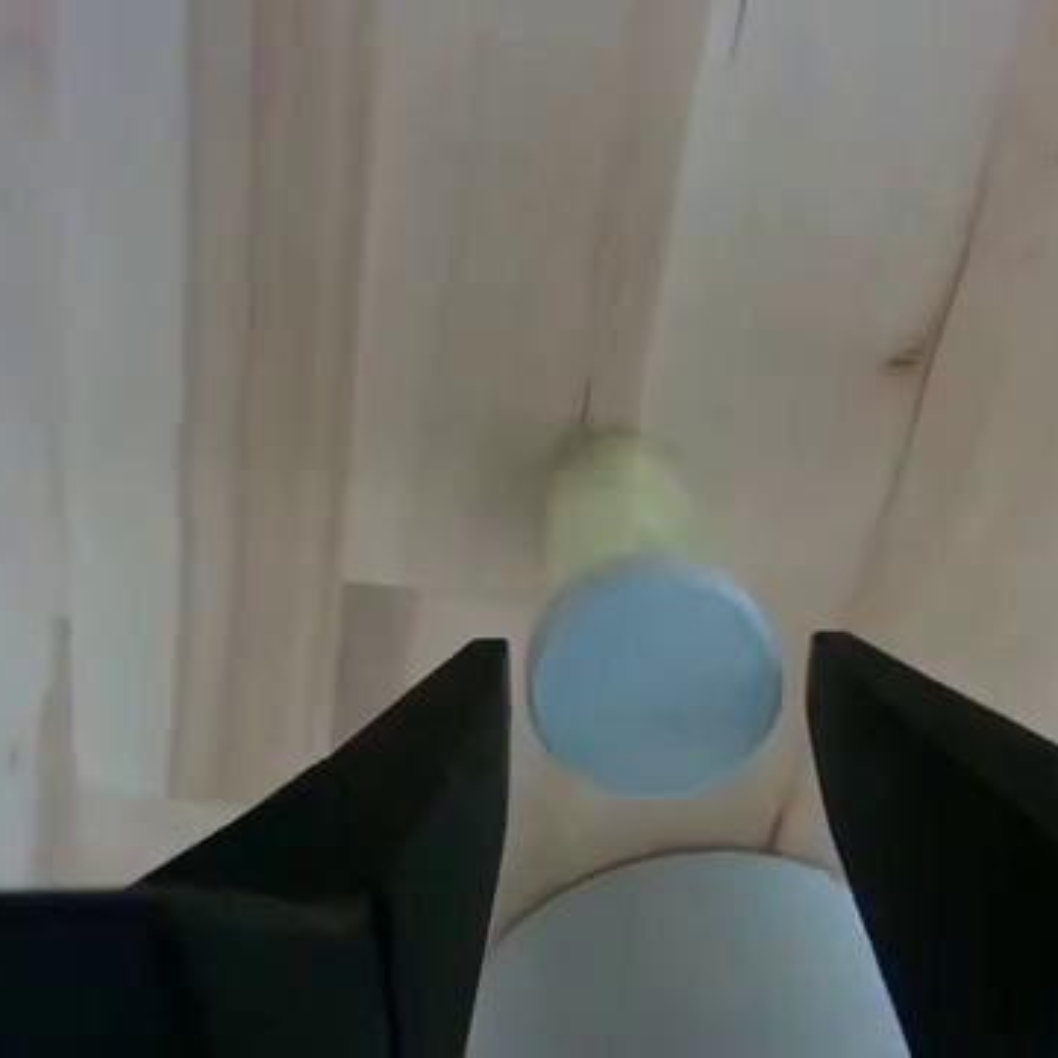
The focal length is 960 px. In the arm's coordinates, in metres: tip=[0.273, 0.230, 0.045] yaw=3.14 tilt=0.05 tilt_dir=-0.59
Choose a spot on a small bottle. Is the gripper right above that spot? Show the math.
Small bottle: pixel (653, 680)
Spot straight below the gripper: (680, 684)
Gap right in the picture ≈ -0.004 m
Gap up in the picture ≈ 0.008 m
Picture right, in the arm's axes = (cos(yaw), sin(yaw)) = (cos(3.14), sin(3.14)) = (-1.000, 0.002)
Picture up, in the arm's axes = (-sin(yaw), cos(yaw)) = (-0.002, -1.000)
Move = gap right × picture right + gap up × picture up = -0.004 × (-1.000, 0.002) + 0.008 × (-0.002, -1.000) = (0.004, -0.008) m
New position = tip + move = (0.273, 0.230) + (0.004, -0.008) = (0.277, 0.222) m
Length of the move = √(0.004² + (-0.008)²) = 0.009 m
Lined up (within 0.02 m)? 0.009 < 0.02, so yes
